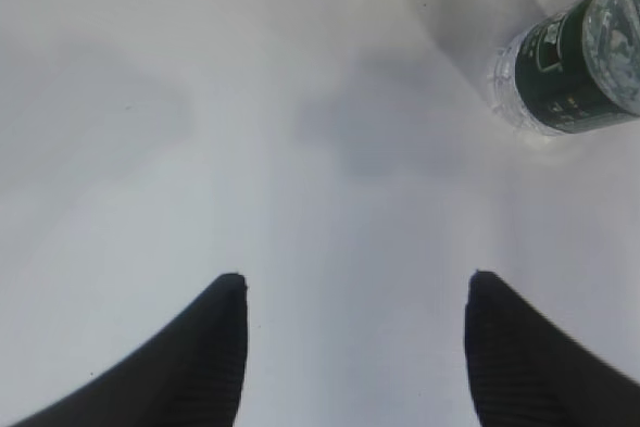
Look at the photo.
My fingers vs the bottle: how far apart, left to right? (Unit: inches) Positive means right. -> +3.5
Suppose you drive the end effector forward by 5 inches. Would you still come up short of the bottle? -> No.
